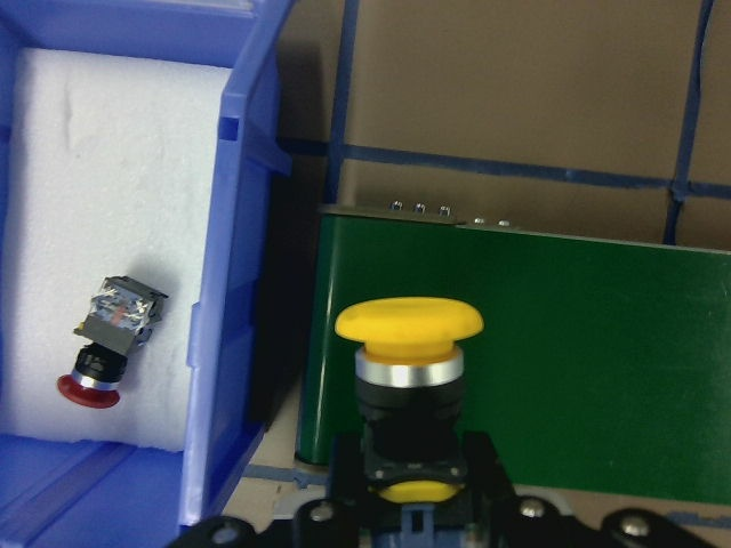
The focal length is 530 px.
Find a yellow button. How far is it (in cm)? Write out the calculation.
Location: (402, 330)
Edge pixels: (336, 331), (479, 331)
Size in the image = 479 - 336 = 143 px
Actual size: about 3.9 cm
Depth = focal length * actual size / size in the image = 530 * 3.9 / 143 = 14.5 cm
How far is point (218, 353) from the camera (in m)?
0.25
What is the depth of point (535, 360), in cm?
30.8
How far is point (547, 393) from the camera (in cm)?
30.9
